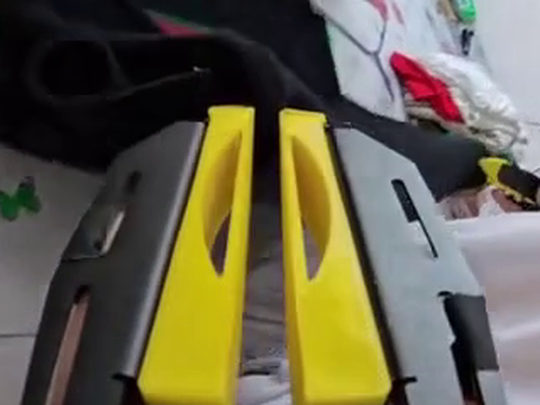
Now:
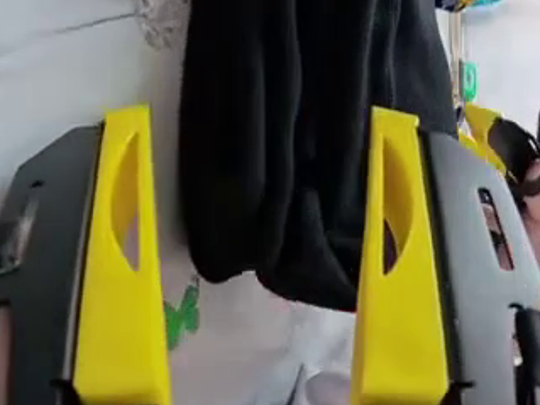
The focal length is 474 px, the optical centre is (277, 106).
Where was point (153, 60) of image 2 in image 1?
out of view
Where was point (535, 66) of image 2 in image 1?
out of view
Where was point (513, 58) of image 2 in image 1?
out of view
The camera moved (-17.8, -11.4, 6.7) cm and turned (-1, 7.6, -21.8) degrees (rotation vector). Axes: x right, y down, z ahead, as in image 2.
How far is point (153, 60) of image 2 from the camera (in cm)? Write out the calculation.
In image 1: out of view, so can't triangulate
Depth by eye: about 18.6 cm
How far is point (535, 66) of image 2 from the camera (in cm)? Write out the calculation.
In image 1: out of view, so can't triangulate
Depth by eye: about 222.2 cm
